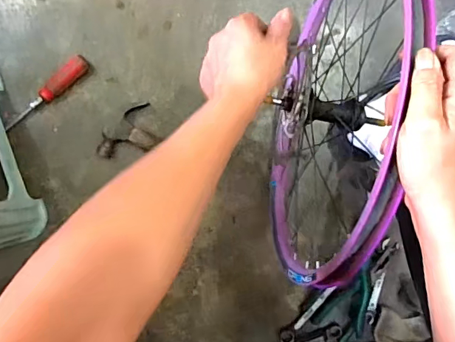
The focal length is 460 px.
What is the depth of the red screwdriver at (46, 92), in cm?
69.9
